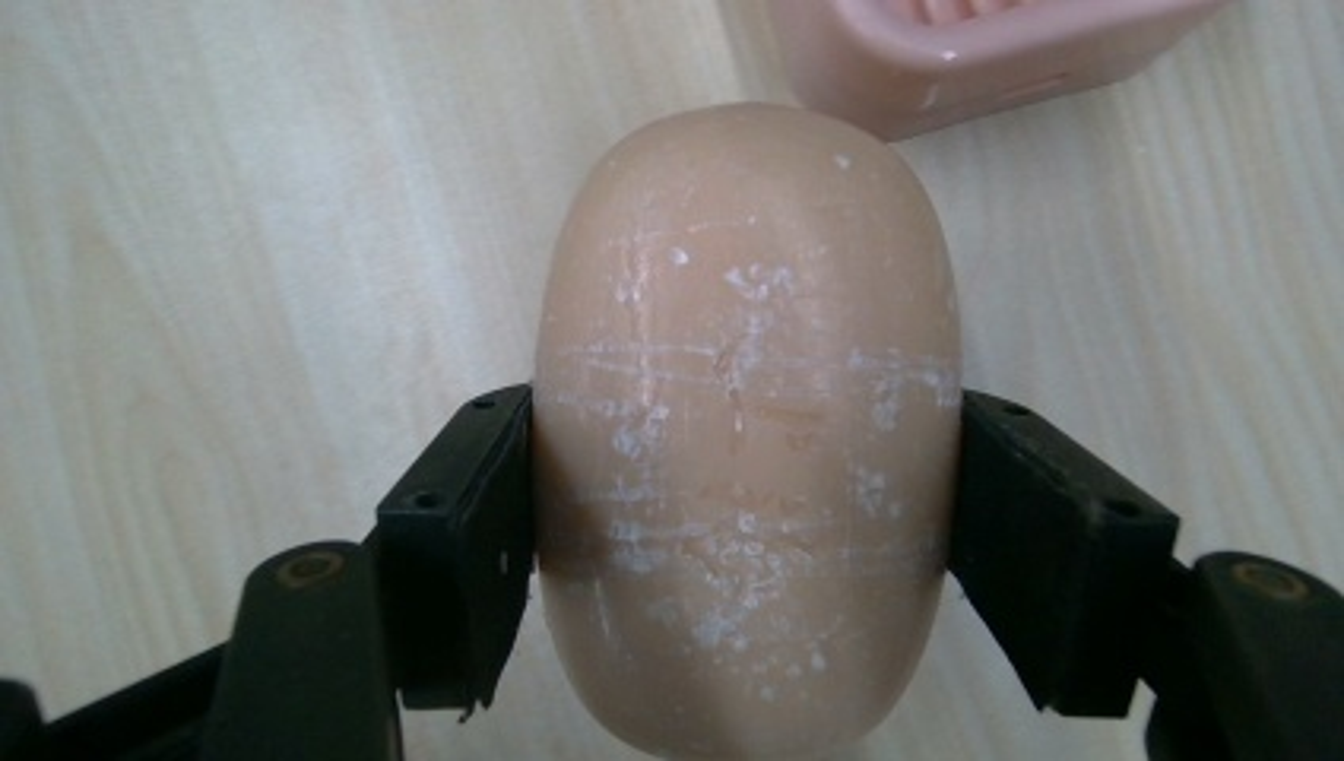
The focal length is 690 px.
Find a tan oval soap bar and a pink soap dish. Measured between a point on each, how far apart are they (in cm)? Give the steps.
Tan oval soap bar: pixel (749, 382), depth: about 7.4 cm
Pink soap dish: pixel (908, 68), depth: about 11.3 cm
Gap in the image plane: about 6.0 cm
Depth gap = 11.3 - 7.4 = 3.9 cm
Straight-line distance = sqrt(gap in the image plane^2 + depth gap^2) = sqrt(6.0^2 + 3.9^2) = 7.2 cm
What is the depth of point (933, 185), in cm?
14.8
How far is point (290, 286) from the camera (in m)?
0.149
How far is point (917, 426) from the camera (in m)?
0.079
